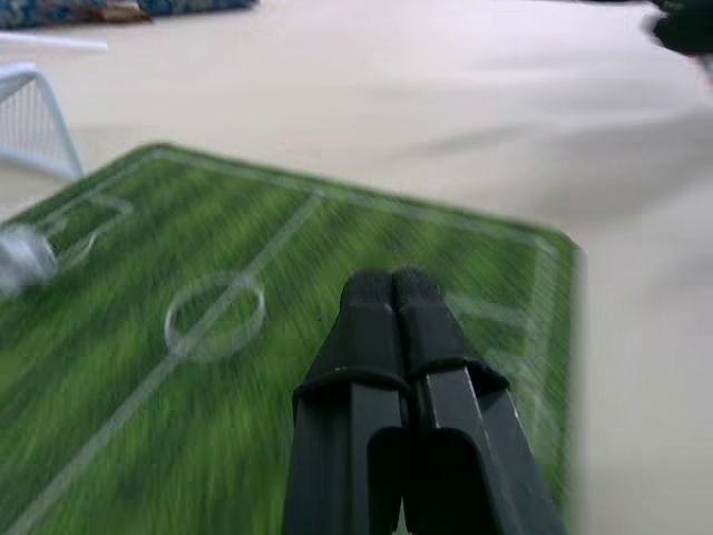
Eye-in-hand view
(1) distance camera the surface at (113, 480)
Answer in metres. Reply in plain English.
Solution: The distance from the camera to the surface at (113, 480) is 0.108m.
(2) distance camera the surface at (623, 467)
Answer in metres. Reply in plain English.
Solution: The distance from the camera to the surface at (623, 467) is 0.111m.
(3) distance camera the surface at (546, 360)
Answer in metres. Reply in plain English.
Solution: The distance from the camera to the surface at (546, 360) is 0.135m.
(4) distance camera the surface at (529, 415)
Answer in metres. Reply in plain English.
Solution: The distance from the camera to the surface at (529, 415) is 0.121m.
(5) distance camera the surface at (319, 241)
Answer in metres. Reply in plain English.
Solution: The distance from the camera to the surface at (319, 241) is 0.184m.
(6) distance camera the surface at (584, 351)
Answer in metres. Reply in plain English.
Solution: The distance from the camera to the surface at (584, 351) is 0.138m.
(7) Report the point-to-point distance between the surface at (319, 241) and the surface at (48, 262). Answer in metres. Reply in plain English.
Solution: The vector from the surface at (319, 241) to the surface at (48, 262) has a length of 0.102m.
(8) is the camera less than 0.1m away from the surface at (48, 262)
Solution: No.
